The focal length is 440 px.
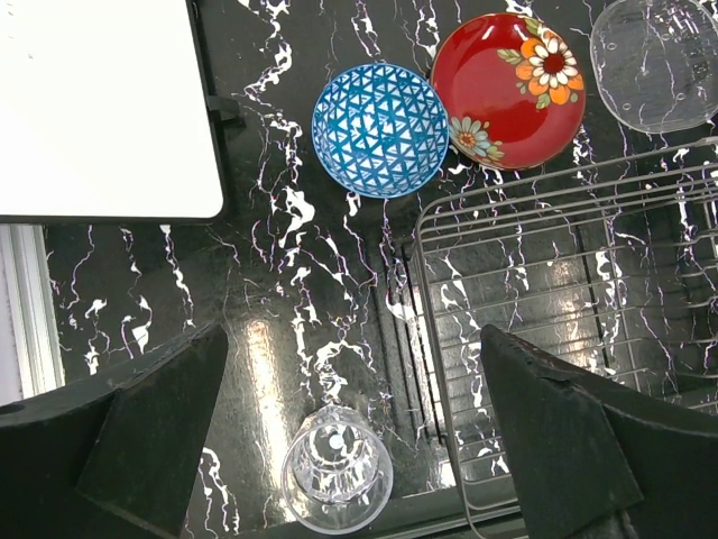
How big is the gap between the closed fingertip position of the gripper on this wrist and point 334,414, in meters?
0.262

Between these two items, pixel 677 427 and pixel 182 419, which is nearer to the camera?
pixel 677 427

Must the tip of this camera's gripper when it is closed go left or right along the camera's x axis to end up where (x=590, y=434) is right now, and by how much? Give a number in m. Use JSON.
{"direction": "right", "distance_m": 0.044}

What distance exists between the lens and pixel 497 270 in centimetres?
43.2

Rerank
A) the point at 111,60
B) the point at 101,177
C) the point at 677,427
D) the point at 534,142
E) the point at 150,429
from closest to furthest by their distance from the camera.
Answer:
1. the point at 677,427
2. the point at 150,429
3. the point at 101,177
4. the point at 111,60
5. the point at 534,142

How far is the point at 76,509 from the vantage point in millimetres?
70

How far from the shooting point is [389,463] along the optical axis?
33.6 cm

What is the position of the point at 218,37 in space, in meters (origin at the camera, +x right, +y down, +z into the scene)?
(-0.138, -0.229, 0.421)

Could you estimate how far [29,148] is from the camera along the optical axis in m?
0.273

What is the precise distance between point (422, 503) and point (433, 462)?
0.136ft

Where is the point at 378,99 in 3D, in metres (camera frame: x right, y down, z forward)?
(0.017, -0.161, 0.404)

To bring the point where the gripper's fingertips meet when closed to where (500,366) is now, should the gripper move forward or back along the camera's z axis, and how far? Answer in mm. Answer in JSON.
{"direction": "back", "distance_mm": 21}

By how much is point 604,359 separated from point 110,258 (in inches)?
19.27

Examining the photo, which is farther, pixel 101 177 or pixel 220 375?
pixel 101 177

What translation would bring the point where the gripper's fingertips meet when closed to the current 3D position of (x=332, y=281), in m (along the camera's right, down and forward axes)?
(-0.025, -0.012, 0.270)

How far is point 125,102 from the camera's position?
12.93 inches

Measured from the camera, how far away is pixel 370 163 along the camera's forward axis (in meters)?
0.413

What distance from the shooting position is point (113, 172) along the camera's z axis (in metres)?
0.312

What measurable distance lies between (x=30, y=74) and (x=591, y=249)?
489 millimetres

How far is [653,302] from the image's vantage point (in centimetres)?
44.6

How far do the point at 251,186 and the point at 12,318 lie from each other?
0.808 ft

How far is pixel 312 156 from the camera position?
16.65 inches

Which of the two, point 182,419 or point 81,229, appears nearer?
point 182,419

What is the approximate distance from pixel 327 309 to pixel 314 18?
288mm

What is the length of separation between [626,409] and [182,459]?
0.332 ft

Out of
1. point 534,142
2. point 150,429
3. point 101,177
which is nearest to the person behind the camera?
point 150,429

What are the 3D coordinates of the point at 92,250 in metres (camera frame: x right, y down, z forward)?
(-0.248, -0.021, 0.401)
